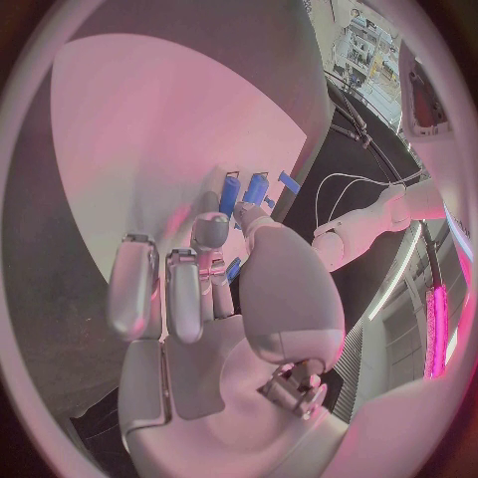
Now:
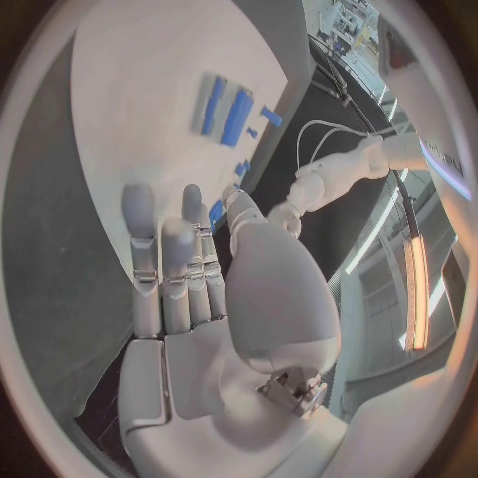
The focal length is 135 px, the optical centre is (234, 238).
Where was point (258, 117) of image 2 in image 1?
[275, 183]
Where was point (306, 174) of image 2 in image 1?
[325, 233]
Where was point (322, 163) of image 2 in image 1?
[341, 221]
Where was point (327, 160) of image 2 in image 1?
[347, 217]
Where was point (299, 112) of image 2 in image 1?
[319, 161]
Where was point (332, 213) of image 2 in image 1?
[353, 262]
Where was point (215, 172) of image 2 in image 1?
[231, 243]
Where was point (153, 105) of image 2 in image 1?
[163, 216]
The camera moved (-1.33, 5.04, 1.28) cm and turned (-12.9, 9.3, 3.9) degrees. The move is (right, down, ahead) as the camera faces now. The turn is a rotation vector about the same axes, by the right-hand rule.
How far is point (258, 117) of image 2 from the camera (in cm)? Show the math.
In image 1: (275, 183)
Lens distortion: too large to triangulate
Depth ≈ 23.3 cm
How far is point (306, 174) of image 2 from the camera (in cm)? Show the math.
In image 1: (325, 233)
Lens distortion: too large to triangulate
Depth ≈ 35.0 cm
